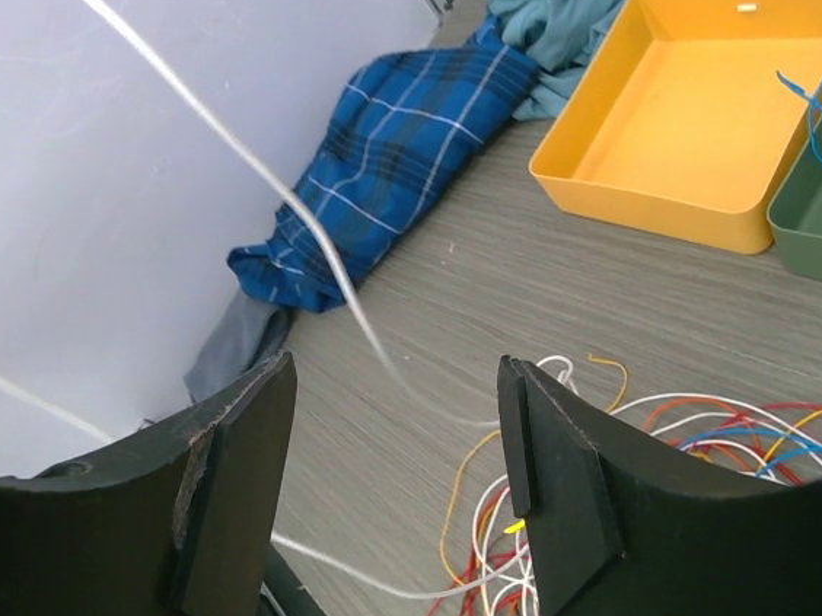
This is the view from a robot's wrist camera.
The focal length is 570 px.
Which way along the image's horizontal axis does the yellow tray located at <675, 141> need to go to meet the green tray located at <821, 210>? Reply with left or right.
Answer:
right
Along the gripper's pointing axis, does a displacement of 56 centimeters leave the fingertips short of the plane level with the yellow tray located at <675, 141>? (Y/N)
Answer:
N
